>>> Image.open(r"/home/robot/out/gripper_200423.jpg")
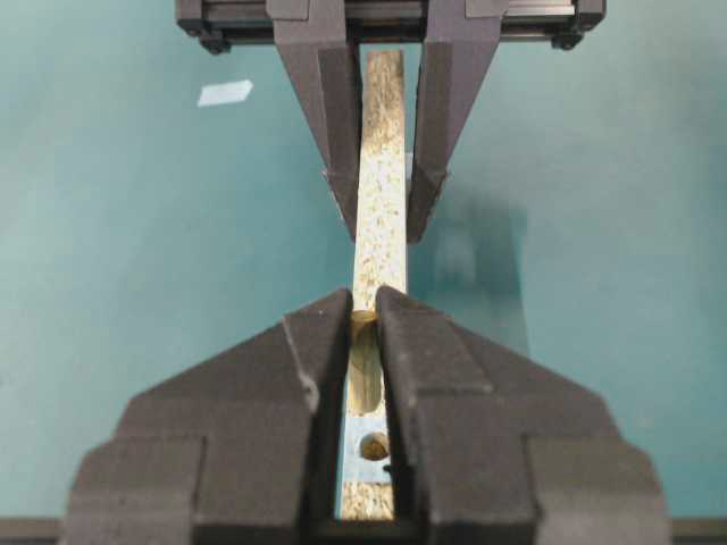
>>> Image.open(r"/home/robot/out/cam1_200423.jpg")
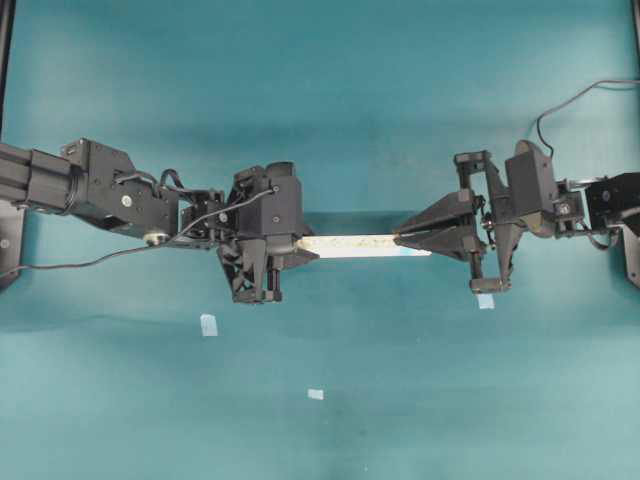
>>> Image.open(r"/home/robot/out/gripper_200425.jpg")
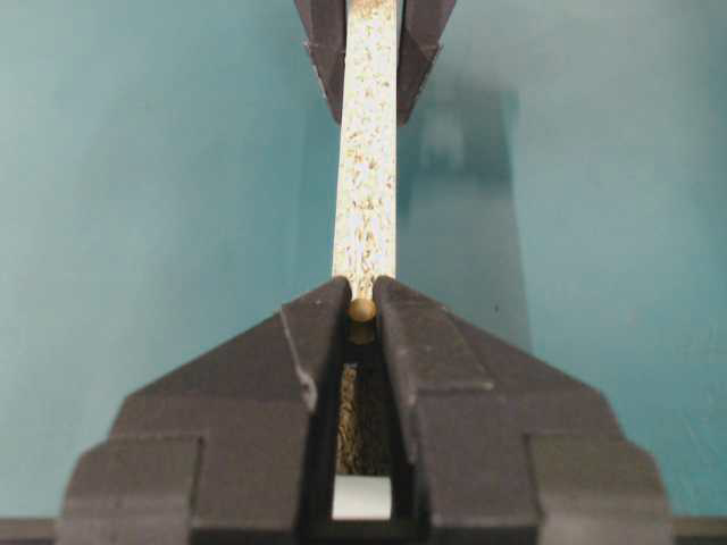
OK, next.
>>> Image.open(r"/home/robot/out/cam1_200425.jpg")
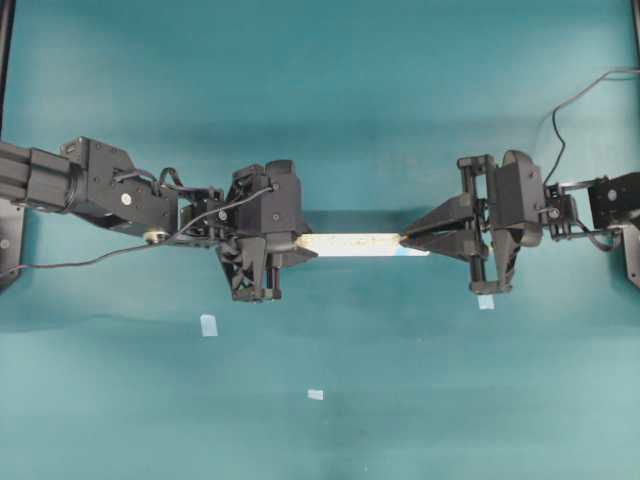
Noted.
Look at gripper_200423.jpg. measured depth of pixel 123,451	7.5 centimetres
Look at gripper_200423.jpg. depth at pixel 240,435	7.7 centimetres
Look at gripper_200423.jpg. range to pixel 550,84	37.3 centimetres
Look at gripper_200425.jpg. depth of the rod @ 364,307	14.9 centimetres
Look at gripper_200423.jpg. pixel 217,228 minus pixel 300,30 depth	7.4 centimetres
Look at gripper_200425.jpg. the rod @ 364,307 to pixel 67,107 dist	13.1 centimetres
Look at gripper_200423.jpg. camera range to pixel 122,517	6.8 centimetres
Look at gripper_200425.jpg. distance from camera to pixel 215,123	21.9 centimetres
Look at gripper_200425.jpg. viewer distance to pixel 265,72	22.7 centimetres
